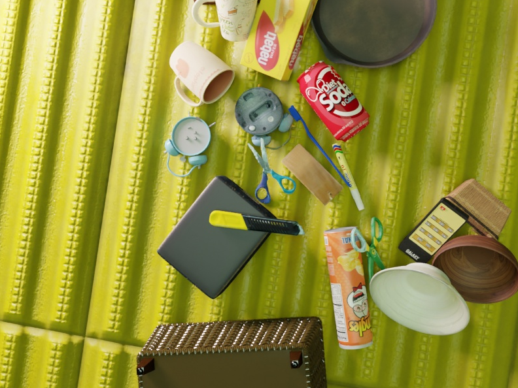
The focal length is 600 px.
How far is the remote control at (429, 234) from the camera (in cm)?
106.7
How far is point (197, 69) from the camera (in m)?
1.085
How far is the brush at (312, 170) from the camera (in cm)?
111.3
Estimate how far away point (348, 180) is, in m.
1.110
